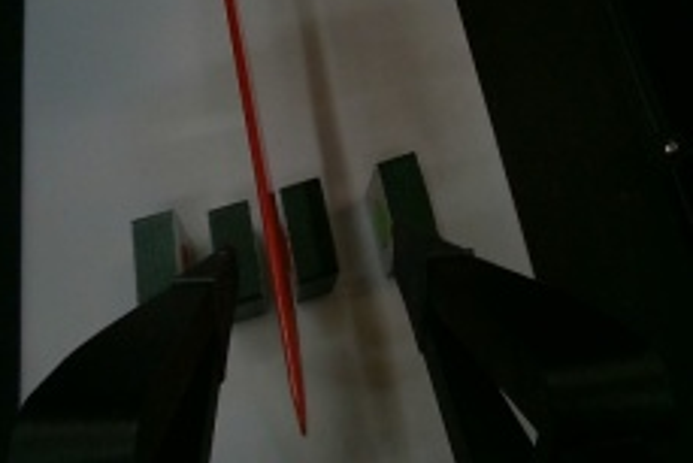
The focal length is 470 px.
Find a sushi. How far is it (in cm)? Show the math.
Position in the image: (307, 228)
Edges: (291, 243), (330, 236)
Apparent size = sqrt((330 - 291)^2 + (243 - 236)^2) = 40 px
Actual size: about 1.6 cm
Distance = focal length * actual size / apparent size = 470 * 1.6 / 40 = 18.8 cm
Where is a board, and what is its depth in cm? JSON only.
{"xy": [131, 62], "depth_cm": 26.2}
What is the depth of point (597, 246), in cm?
23.2
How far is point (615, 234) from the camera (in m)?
0.234
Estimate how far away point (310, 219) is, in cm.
19.8
